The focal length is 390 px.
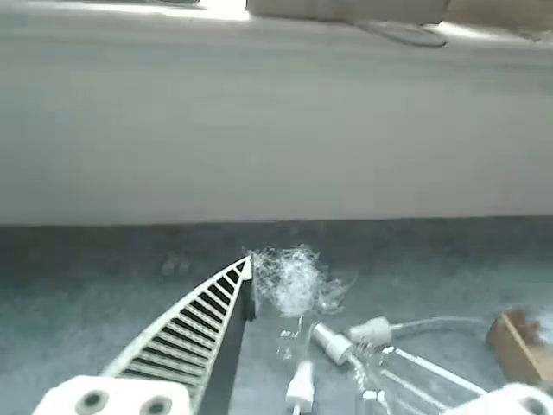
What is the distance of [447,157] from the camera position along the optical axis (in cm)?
50.6

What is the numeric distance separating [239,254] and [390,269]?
7.34 inches

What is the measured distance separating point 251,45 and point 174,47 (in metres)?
0.074

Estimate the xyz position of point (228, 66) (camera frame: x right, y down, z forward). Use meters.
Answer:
(-0.049, -0.143, 0.393)

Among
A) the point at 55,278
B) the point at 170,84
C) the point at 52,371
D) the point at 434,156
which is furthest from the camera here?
the point at 434,156

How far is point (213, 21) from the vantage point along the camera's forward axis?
1.118 feet

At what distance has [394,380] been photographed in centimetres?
36.1

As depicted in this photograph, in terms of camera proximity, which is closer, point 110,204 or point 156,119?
point 156,119

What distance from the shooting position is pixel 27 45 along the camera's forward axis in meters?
0.350

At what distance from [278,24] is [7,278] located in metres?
0.390

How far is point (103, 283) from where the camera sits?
432mm

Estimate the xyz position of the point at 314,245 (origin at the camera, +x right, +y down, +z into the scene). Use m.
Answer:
(0.048, 0.048, 0.508)

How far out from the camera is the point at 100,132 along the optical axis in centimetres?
41.4

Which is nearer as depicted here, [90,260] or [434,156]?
[90,260]

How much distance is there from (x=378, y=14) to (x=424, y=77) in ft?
0.371

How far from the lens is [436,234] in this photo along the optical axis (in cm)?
54.2

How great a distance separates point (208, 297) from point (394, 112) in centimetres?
40.3

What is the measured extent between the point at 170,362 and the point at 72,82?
372mm

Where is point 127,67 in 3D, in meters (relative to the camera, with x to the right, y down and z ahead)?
(-0.144, -0.136, 0.378)

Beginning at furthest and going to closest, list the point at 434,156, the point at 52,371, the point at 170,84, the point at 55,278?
the point at 434,156 > the point at 55,278 > the point at 170,84 > the point at 52,371

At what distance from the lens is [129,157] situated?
437 mm

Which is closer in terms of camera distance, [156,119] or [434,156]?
[156,119]

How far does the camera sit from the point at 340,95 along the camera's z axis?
1.422 feet
